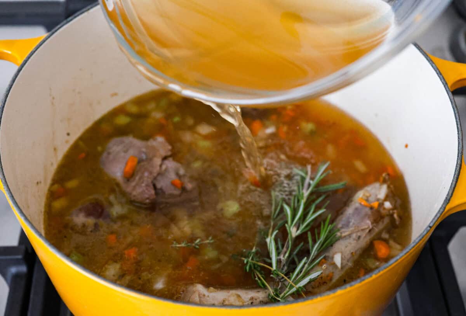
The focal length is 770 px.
**Question:** How far apart are the rosemary sprig at (295, 227) and the surface at (109, 205) in real space, point to point?
**Answer:** About 11.7 centimetres

**Question:** How far apart are the surface at (89, 83) and the surface at (147, 261) in real space, point to point?
**Answer:** About 14.1 centimetres

**Question:** distance from camera to the rosemary sprig at (295, 227)?
**Answer:** About 45.0 centimetres

**Question:** Which is the more distant of the surface at (274, 70) and the surface at (89, 83)?
**Answer:** The surface at (89, 83)

